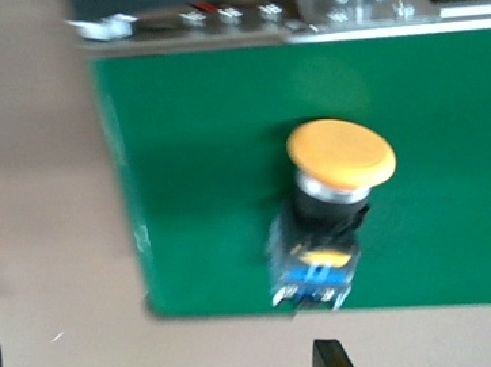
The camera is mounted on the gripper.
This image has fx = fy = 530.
[request] Give me a length estimate for the yellow-capped button at (339, 152). No need to be exact. Tell me briefly.
[reply] Around 4 cm, longest side.
[request] What gripper opening do I need for the yellow-capped button at (339, 152)? No need to be exact. Tell me briefly.
[reply] Just about 3 cm.
[request] What's the distance to the yellow-capped button at (339, 152) from the camera position? No need to be exact. Tell me briefly.
[reply] It's 20 cm away.
